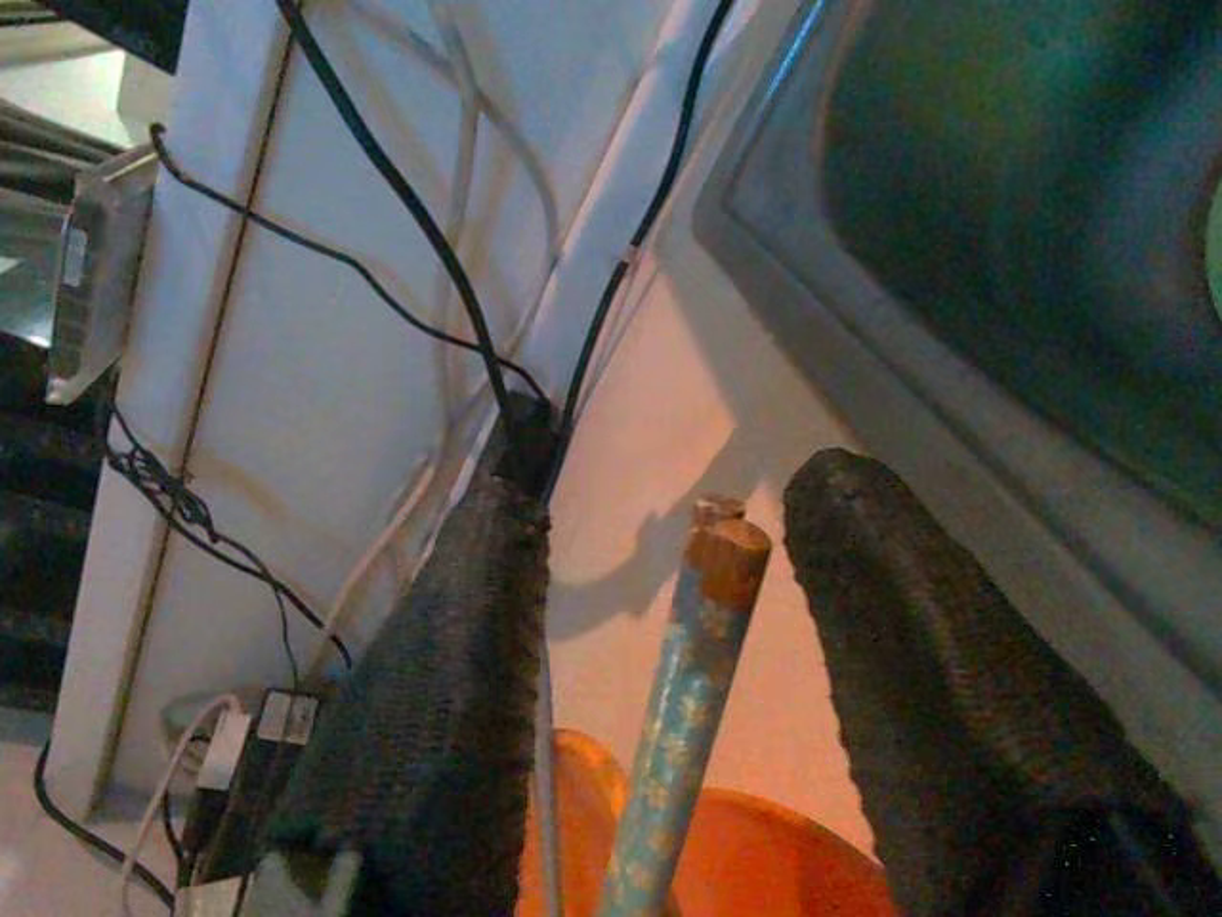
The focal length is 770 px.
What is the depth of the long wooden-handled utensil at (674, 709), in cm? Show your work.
Physical span ~ 1.0 cm
Opposite edges: (648, 703), (721, 721)
Apparent span = sqrt((721 - 648)**2 + (721 - 703)**2) = 75 px
Depth = focal length * physical span / apparent span = 770 * 1.0 / 75 = 10.3 cm
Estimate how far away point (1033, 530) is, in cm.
14.9
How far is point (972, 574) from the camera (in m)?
0.074
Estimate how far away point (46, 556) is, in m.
0.549
